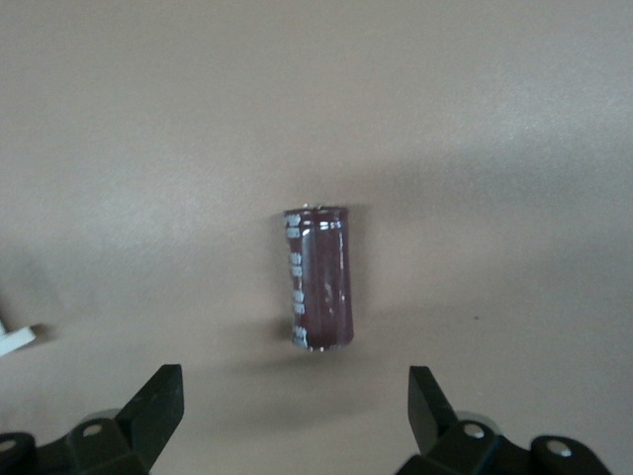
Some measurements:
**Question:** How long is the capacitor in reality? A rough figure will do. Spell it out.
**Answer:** Six centimetres

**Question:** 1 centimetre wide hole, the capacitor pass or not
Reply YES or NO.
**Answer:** NO

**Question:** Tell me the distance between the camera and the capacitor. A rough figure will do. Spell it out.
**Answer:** Sixteen centimetres

